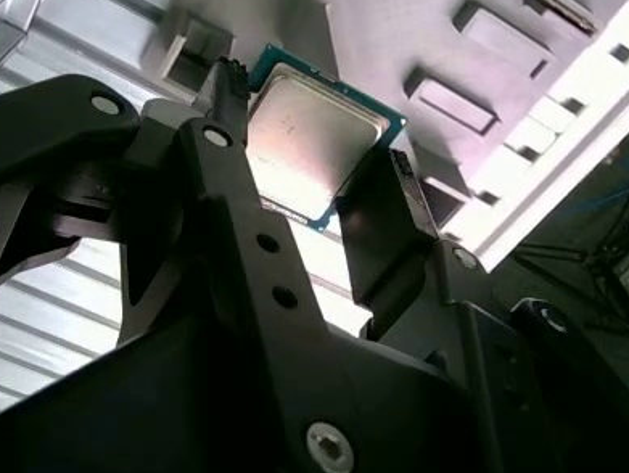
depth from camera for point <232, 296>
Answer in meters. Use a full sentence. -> The distance from the camera to point <232, 296> comes out to 0.080m.
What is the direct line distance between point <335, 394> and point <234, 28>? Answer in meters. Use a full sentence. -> The direct distance between point <335, 394> and point <234, 28> works out to 0.313m.
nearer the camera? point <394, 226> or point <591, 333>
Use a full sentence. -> Checking point <394, 226> against point <591, 333>, the one with less depth is point <394, 226>.
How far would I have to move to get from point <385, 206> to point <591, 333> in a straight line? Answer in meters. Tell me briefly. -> Point <385, 206> and point <591, 333> sit about 1.782m from each other.
